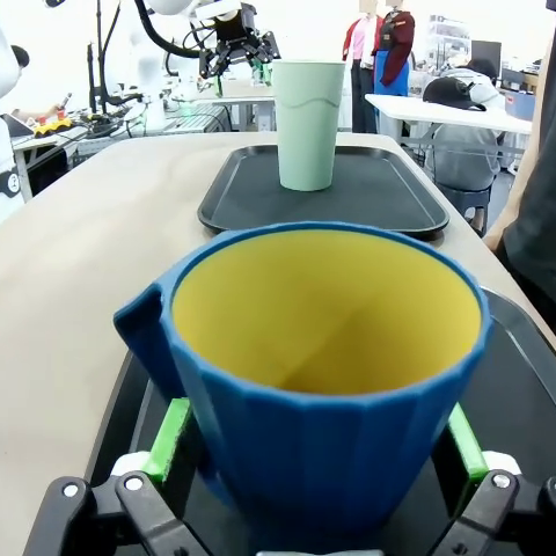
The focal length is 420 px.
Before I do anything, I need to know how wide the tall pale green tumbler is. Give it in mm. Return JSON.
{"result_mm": 71}

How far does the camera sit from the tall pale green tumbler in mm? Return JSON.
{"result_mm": 434}

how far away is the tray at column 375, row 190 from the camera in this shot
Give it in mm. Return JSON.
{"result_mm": 526}

